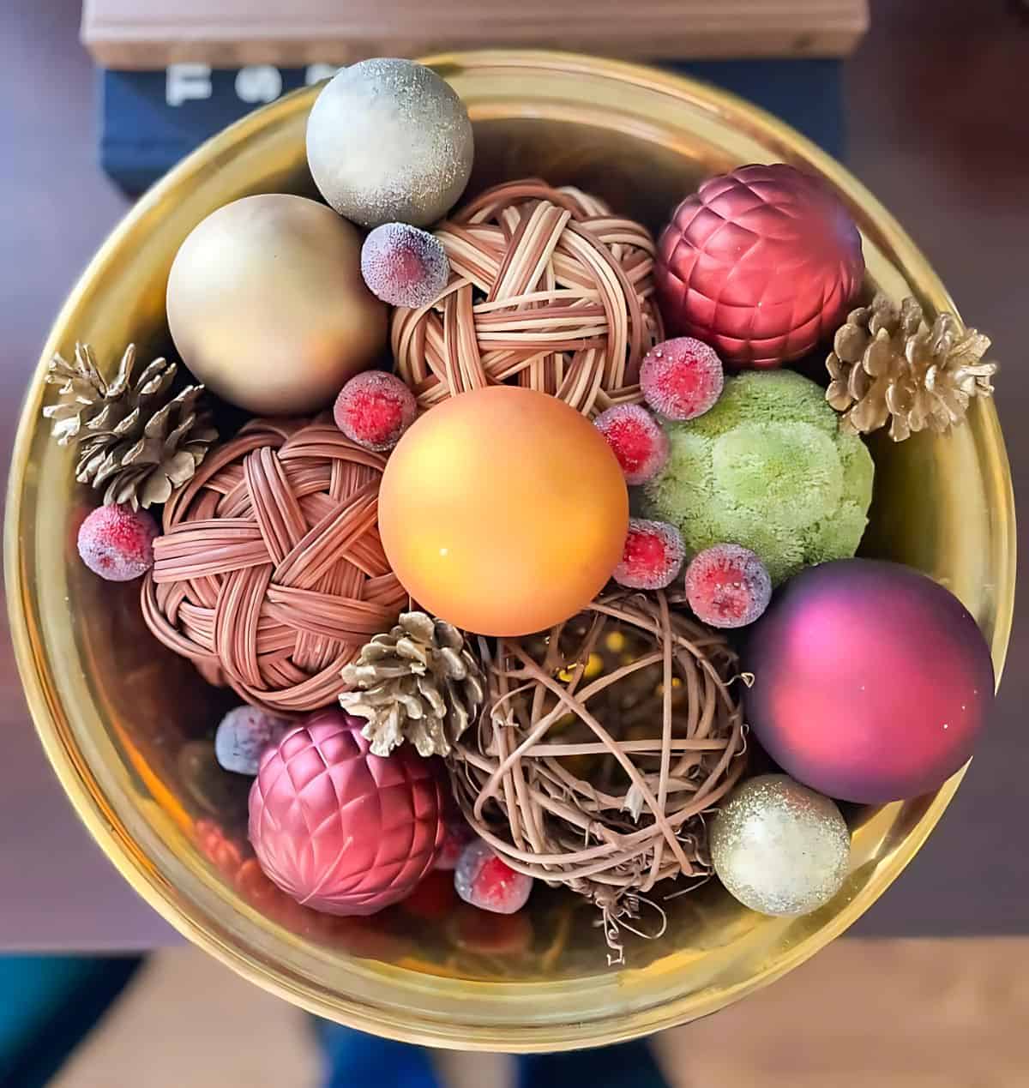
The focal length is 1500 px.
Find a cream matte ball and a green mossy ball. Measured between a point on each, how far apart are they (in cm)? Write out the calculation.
Cream matte ball: pixel (274, 303), depth ≈ 45.9 cm
Green mossy ball: pixel (767, 474), depth ≈ 47.5 cm
Difference across the image ≈ 16.2 cm
Depth difference = 47.5 − 45.9 = 1.6 cm
Total distance = √(difference across the image² + depth difference²) = √(16.2² + 1.6²) = 16.3 cm
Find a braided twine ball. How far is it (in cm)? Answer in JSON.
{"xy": [604, 748], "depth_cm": 46.0}
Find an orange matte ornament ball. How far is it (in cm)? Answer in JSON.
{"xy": [502, 512], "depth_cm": 42.2}
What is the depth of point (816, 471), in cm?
47.6
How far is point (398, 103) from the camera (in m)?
0.458
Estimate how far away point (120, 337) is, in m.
0.485
